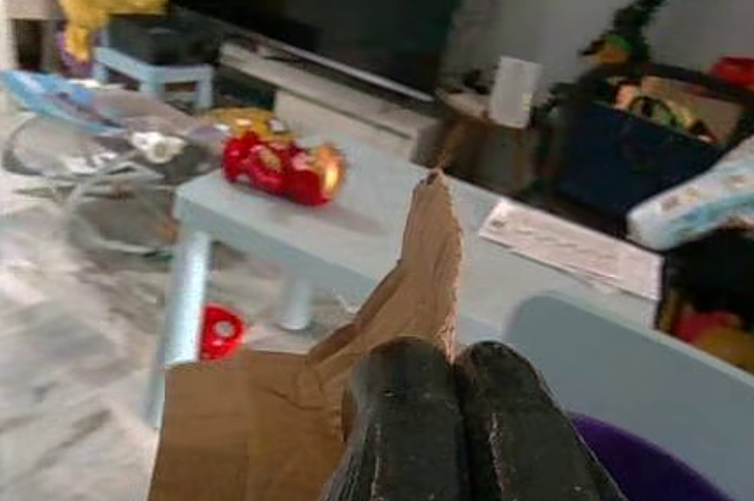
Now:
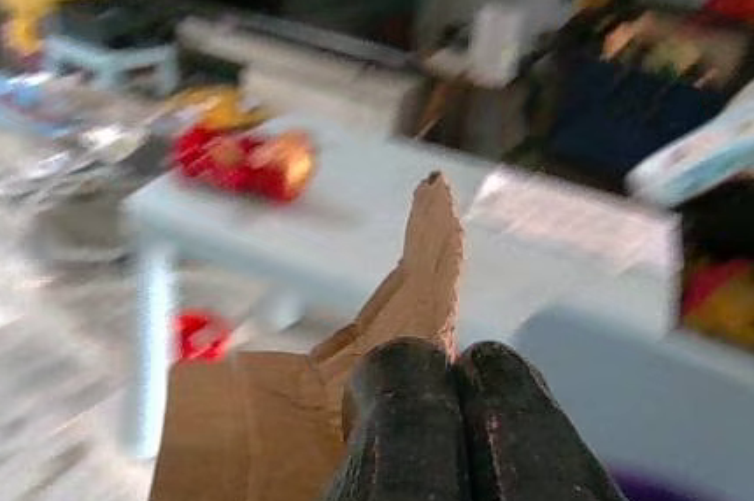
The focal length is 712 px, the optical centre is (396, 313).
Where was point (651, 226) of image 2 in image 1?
[645, 259]
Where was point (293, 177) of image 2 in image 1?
[328, 183]
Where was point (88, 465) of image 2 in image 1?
[113, 429]
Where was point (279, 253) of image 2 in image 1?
[311, 246]
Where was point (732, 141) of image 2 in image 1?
[722, 192]
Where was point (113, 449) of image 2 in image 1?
[136, 418]
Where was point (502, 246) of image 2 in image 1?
[506, 261]
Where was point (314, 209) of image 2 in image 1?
[344, 214]
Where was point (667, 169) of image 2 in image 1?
[660, 214]
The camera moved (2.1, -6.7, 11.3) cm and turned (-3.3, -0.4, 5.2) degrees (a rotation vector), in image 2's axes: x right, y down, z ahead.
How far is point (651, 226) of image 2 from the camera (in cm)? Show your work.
Same point in image 1: (645, 259)
Lens distortion: small
With the camera's turn undone = (645, 259) rotated by (3.3, 0.4, -5.2) degrees = (644, 195)
Parallax in y = 195 - 226 = -31 px
Pixels from centre = 195 - 313 = -118 px
Depth = (focal length × move down - pixels from centre × move ahead) / parallax = (712 × (-6.7) - (-118) × 11.3) / (-31) = (-4770.4 - (-1333.4)) / (-31) = -3437 / (-31) = 110.9 cm
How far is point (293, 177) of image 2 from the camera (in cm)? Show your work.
Same point in image 1: (328, 183)
Lens distortion: small
With the camera's turn undone = (328, 183) rotated by (3.3, 0.4, -5.2) degrees = (319, 147)
Parallax in y = 147 - 177 = -30 px
Pixels from centre = 147 - 313 = -166 px
Depth = (focal length × move down - pixels from centre × move ahead) / parallax = (712 × (-6.7) - (-166) × 11.3) / (-30) = (-4770.4 - (-1875.8)) / (-30) = -2894.6 / (-30) = 96.5 cm
